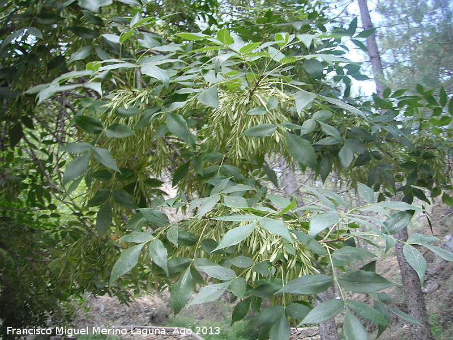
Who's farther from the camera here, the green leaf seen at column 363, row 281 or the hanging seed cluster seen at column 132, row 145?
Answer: hanging seed cluster
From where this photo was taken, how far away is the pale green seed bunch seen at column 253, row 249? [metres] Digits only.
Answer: 0.666
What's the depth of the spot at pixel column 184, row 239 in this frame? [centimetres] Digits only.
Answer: 66.2
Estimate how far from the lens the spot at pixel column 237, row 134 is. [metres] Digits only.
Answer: 0.752
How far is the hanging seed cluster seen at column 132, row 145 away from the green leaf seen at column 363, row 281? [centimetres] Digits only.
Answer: 36.9
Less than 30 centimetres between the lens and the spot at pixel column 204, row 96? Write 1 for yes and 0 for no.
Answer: 0
